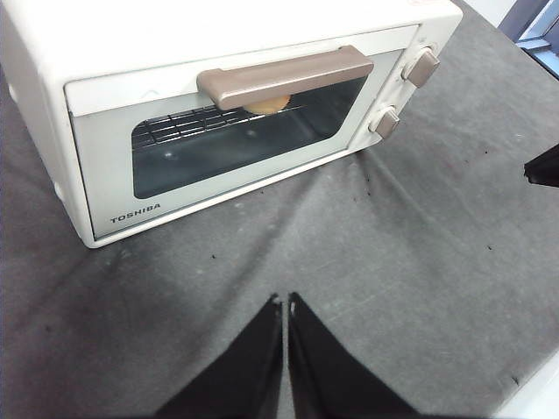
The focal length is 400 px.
Query: Which is further into the scene, the oven @ (x=103, y=175) or the point at (x=478, y=24)?
Result: point at (x=478, y=24)
Query: Checking: how far is the point at (x=523, y=103) from my camera right now, in centimeters?
Result: 72.7
Query: When you look at this picture and think about how far things are from the camera, which would you say is nearer, the point at (x=29, y=171) or the point at (x=237, y=357)?
Result: point at (x=237, y=357)
Query: Distance between the point at (x=518, y=105) and the oven @ (x=103, y=175) please
In centimeters, please.
Result: 72.7
Query: Depth to the point at (x=85, y=166), please. In centimeters, please.
Result: 26.0
Query: Find the distance between the point at (x=518, y=105) and the camera. In centimeters, please.
Result: 71.8
